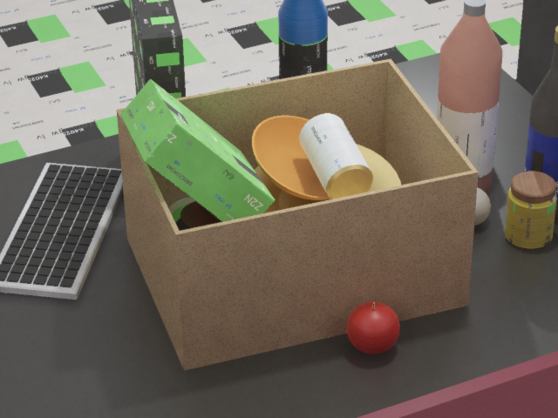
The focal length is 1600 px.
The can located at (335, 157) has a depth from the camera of 2.11 meters.
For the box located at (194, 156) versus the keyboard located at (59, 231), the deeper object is the keyboard.
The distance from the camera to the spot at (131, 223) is 2.24 meters.
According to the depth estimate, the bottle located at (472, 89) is 2.25 meters from the camera.
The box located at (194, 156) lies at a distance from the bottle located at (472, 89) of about 0.47 meters.
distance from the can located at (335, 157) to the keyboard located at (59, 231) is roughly 0.44 meters
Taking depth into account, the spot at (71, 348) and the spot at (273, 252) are 0.31 meters apart.
